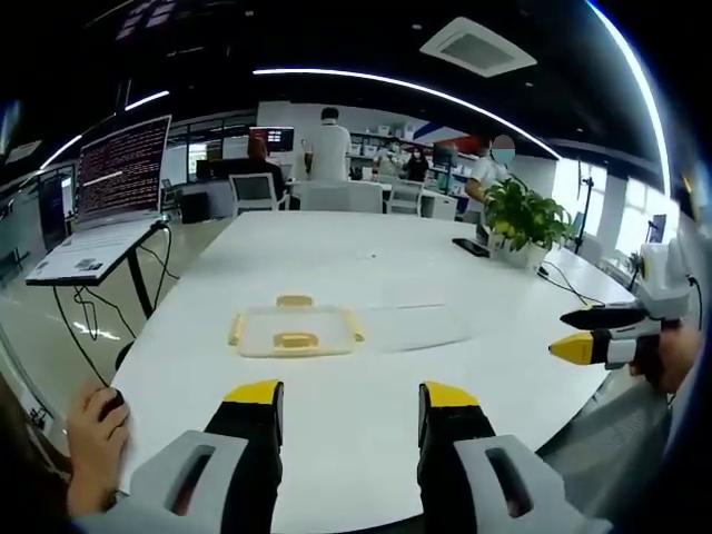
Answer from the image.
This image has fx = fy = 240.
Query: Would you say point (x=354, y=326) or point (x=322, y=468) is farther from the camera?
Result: point (x=354, y=326)
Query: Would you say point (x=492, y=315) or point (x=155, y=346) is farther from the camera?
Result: point (x=492, y=315)
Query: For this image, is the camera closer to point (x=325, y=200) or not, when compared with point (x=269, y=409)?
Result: no
